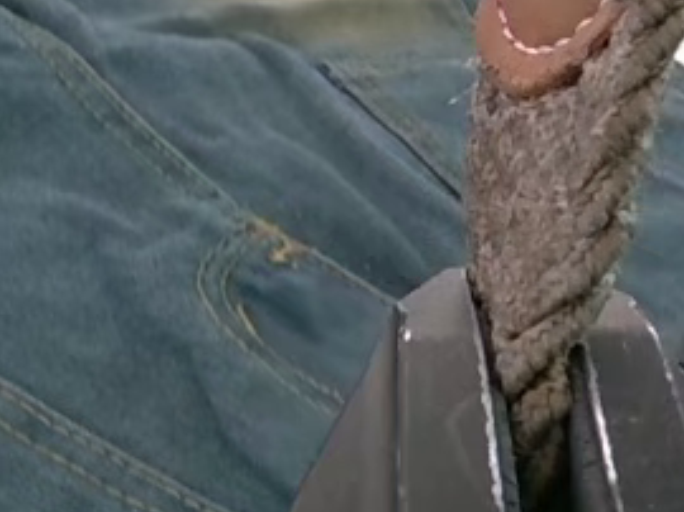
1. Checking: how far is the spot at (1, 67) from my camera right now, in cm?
30.1 centimetres
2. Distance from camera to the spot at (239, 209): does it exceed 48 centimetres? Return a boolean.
False
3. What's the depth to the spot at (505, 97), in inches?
3.2 inches
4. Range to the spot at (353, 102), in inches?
13.9 inches
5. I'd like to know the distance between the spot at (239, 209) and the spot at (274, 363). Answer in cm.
6.2 centimetres
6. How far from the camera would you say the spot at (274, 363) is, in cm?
23.8 centimetres
